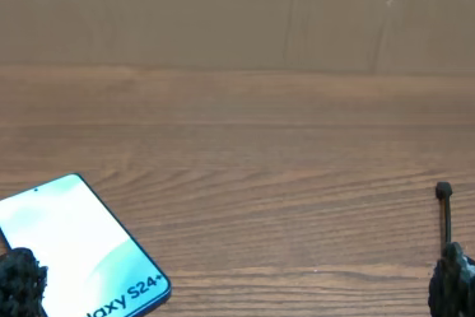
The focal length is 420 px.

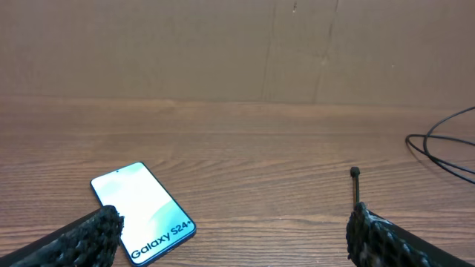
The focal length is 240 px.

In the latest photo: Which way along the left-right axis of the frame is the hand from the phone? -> right
